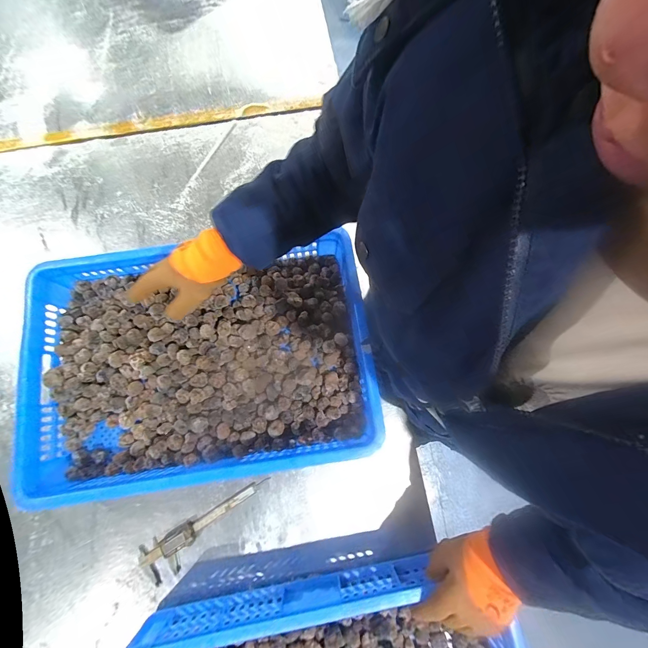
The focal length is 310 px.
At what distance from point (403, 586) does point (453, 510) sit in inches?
35.49

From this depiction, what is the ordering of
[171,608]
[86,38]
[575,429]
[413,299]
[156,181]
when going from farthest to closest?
[86,38] > [156,181] > [171,608] > [413,299] > [575,429]

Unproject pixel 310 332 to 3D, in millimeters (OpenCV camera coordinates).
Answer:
(-27, 17, 592)

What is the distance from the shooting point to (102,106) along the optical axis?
748mm

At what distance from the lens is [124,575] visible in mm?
531

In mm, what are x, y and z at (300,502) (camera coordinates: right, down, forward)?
(-45, 331, 563)

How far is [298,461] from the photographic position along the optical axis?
47.9 centimetres

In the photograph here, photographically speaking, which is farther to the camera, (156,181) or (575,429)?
(156,181)

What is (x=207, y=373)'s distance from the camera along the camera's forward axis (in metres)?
0.565

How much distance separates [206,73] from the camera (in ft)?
2.506

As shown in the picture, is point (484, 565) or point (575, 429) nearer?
point (575, 429)

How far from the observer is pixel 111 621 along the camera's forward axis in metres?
0.515

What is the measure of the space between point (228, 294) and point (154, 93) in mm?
569

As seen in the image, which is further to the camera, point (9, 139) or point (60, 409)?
point (9, 139)

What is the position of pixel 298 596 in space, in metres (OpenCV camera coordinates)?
(-0.042, 0.444, 0.494)

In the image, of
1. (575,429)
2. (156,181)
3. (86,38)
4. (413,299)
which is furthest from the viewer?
(86,38)

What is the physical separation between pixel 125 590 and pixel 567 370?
746mm

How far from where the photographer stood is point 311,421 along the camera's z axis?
21.88 inches

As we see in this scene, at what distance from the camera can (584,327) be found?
16.0cm

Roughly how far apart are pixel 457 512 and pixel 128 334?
132.3 cm

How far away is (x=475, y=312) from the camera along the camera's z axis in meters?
0.177

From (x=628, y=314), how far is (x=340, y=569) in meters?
0.585

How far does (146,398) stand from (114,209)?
17.12 inches
